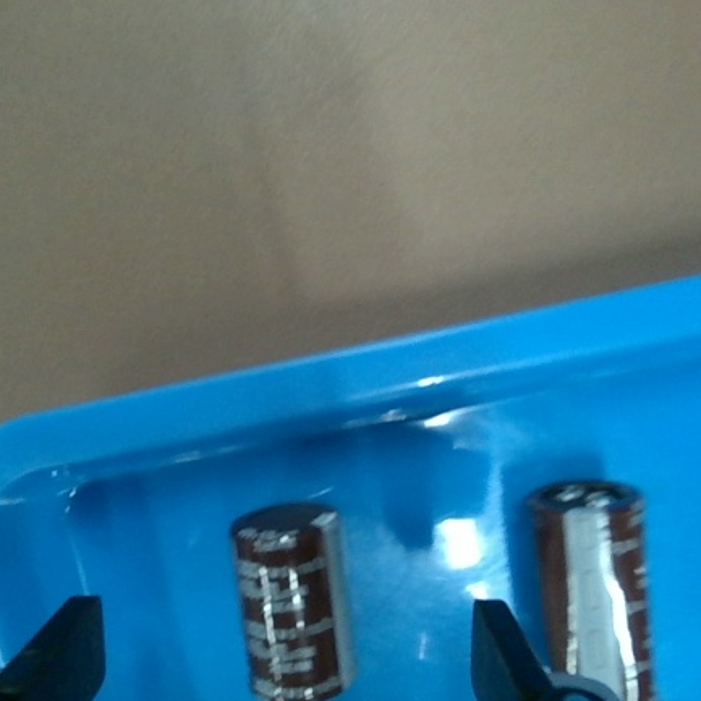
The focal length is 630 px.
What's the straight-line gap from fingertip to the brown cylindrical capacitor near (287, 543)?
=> Approx. 1.1 in.
